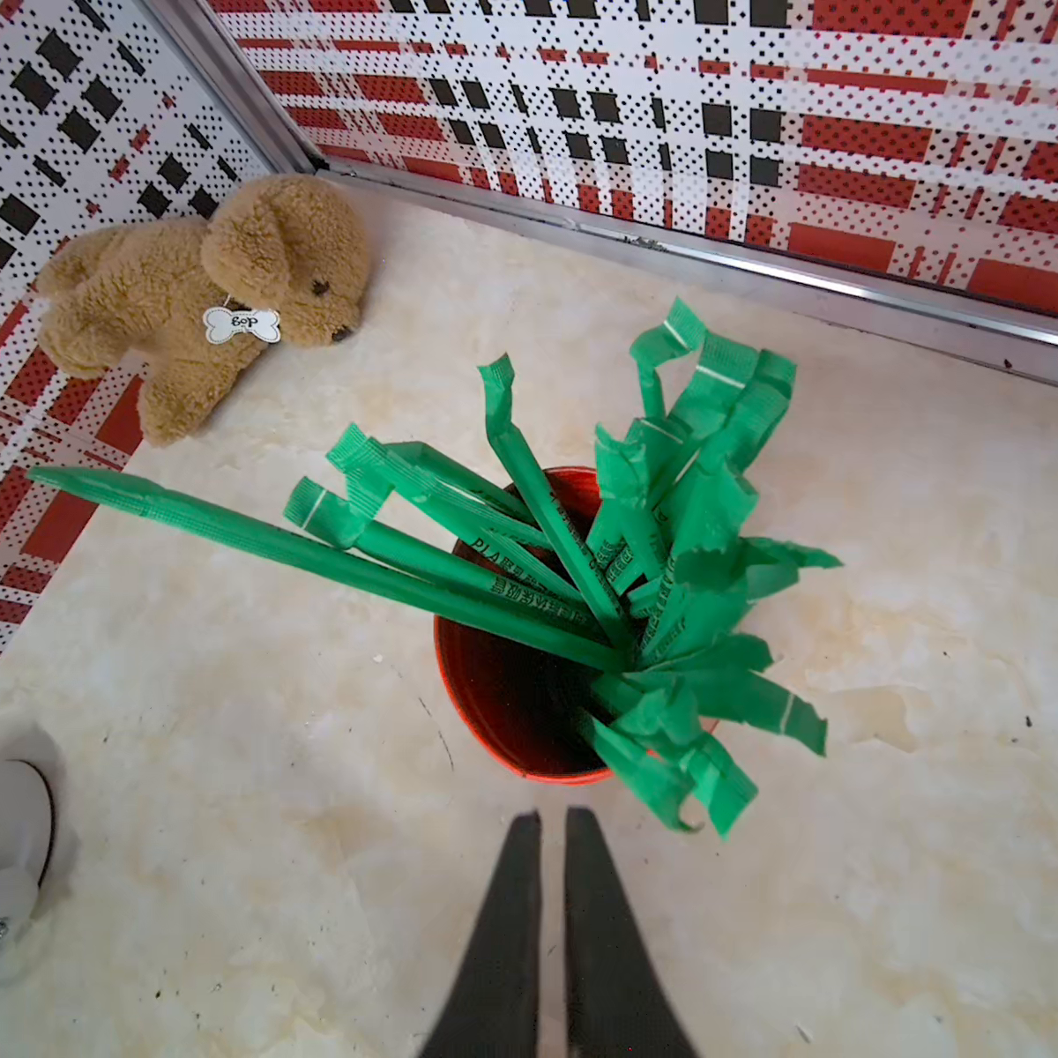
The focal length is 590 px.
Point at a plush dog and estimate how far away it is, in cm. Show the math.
Position in the image: (137, 280)
Opposite edges: (68, 374), (348, 203)
Apparent size = √((348 - 68)² + (374 - 203)²) = 328 px
Actual size ≈ 22.4 cm
Distance = focal length × actual size / apparent size = 590 × 22.4 / 328 = 40.3 cm
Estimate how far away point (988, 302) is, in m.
0.37
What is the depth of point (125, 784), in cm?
42.3
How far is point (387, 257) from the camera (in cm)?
51.0
